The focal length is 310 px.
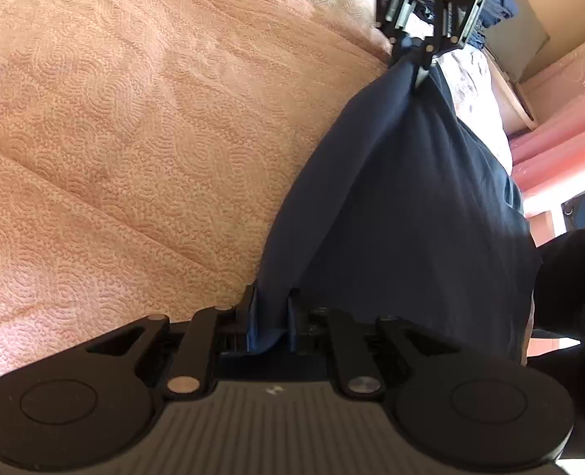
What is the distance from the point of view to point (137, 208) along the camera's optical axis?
14.0 centimetres

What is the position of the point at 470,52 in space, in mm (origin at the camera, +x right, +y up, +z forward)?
(401, 404, 507)

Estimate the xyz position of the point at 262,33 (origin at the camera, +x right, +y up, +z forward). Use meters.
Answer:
(-0.023, 0.168, 0.213)

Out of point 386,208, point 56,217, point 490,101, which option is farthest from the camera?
point 490,101

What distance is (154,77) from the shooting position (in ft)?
0.520

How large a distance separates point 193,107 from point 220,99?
20 millimetres

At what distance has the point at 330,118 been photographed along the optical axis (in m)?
0.224

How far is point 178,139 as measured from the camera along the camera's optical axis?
6.32 inches

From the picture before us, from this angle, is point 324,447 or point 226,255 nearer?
point 324,447

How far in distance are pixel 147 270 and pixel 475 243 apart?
0.261 metres

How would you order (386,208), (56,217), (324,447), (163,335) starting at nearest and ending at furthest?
1. (324,447)
2. (163,335)
3. (56,217)
4. (386,208)

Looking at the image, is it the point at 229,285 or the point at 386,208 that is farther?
the point at 386,208

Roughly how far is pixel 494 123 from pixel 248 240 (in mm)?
489

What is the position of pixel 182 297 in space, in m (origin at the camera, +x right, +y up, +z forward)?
(-0.054, -0.030, 0.143)

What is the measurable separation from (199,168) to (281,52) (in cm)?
13.0

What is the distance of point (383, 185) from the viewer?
218 millimetres

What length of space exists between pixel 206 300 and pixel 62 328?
0.075 m

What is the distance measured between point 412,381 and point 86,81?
0.678 feet

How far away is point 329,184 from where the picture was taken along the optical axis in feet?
0.552

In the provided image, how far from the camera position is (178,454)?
4.1cm

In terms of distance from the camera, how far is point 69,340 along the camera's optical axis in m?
0.109

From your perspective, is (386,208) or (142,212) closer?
(142,212)

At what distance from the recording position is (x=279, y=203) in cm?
18.5
